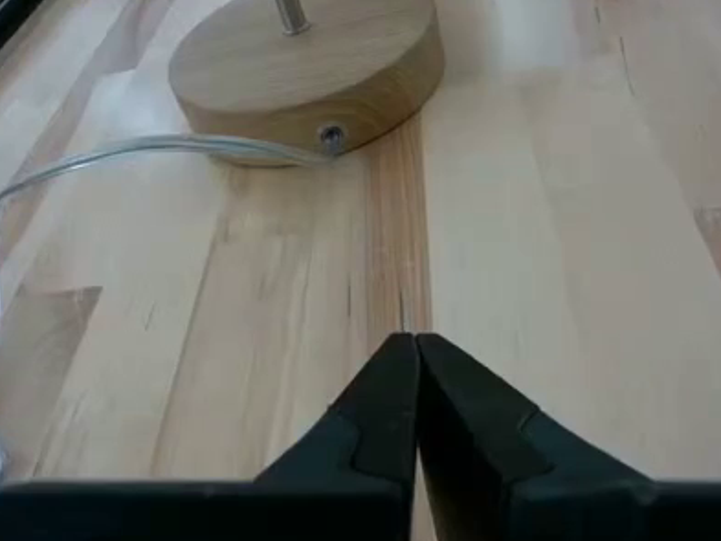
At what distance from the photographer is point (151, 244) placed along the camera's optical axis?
0.265 metres

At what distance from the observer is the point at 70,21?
47.5 centimetres

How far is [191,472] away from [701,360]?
0.518ft

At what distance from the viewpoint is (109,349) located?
230 millimetres

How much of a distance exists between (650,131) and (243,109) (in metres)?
0.173

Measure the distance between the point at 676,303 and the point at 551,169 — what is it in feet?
0.247

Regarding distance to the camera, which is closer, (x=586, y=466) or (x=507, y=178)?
(x=586, y=466)

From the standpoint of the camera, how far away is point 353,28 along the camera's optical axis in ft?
0.948

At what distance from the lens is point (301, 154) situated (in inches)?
10.62

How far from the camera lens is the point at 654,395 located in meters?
0.169

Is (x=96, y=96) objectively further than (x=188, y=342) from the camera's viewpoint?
Yes

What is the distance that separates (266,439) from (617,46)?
9.42 inches

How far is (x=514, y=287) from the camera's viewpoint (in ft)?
0.671

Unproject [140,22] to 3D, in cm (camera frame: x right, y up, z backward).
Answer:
(-16.4, 18.5, -43.6)

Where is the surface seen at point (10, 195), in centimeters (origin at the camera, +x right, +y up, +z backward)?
(-19.1, 4.1, -32.1)

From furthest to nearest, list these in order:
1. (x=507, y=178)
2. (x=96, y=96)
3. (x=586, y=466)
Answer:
(x=96, y=96)
(x=507, y=178)
(x=586, y=466)

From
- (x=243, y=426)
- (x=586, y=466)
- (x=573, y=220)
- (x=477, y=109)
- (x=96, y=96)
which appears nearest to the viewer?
(x=586, y=466)

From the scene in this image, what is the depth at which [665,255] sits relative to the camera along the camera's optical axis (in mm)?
198

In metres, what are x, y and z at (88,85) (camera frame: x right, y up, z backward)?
(-0.179, 0.122, -0.386)

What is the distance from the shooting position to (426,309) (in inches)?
8.17

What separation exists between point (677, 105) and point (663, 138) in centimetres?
2.3

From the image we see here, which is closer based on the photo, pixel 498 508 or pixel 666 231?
pixel 498 508

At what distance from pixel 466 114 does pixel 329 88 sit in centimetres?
6.5
